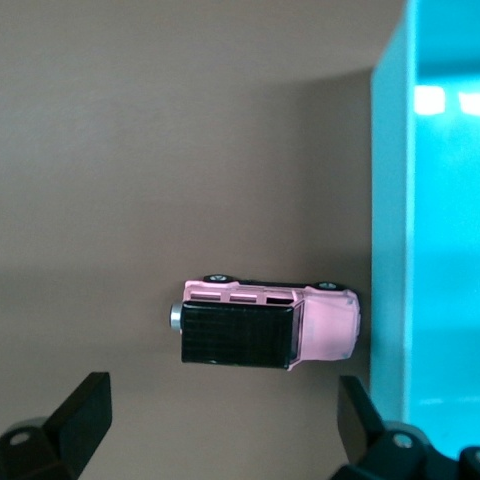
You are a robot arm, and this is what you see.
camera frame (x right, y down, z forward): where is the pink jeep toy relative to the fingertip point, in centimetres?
[-0.1, -1.3, 6.1]

